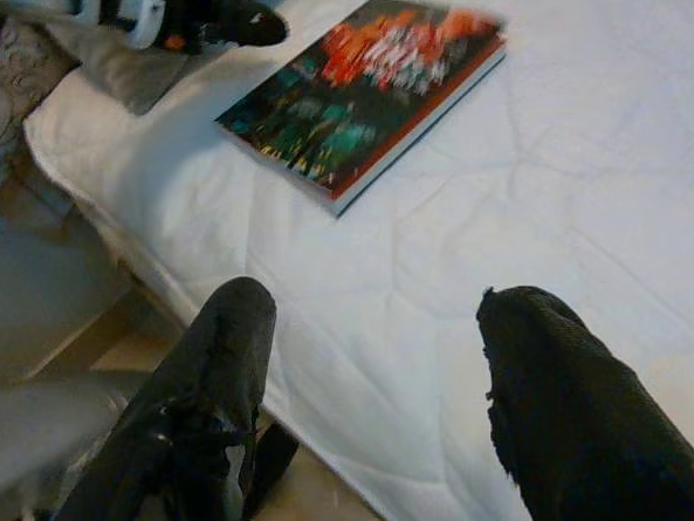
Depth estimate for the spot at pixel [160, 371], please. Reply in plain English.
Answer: The depth is 6.9 centimeters.
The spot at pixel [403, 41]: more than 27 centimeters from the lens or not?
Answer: yes
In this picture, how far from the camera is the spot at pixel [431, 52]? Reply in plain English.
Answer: It's roughly 37.0 centimeters from the lens.
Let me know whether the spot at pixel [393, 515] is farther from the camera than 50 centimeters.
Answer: no
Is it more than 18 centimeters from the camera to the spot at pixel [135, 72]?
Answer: yes
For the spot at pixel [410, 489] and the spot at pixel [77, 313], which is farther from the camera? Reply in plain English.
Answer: The spot at pixel [77, 313], by depth.
